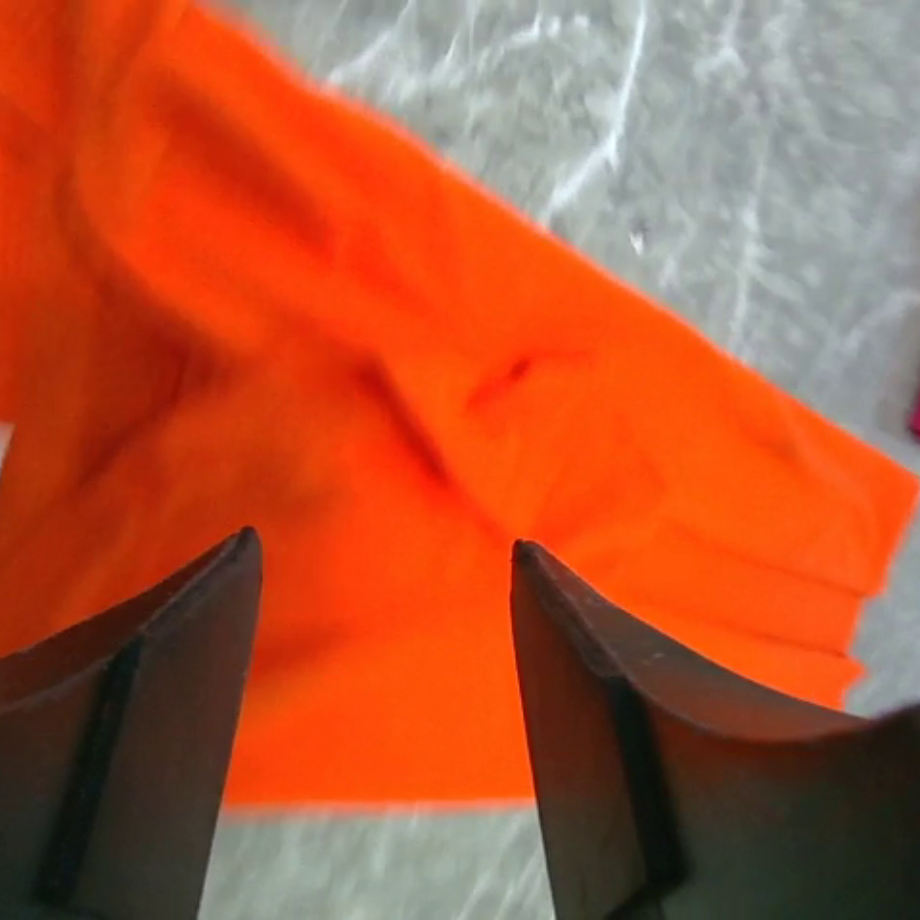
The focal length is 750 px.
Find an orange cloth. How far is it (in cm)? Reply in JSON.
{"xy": [234, 307], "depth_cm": 19.7}
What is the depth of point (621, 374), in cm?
31.4
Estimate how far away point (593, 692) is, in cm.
8.2
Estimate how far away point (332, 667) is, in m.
0.25
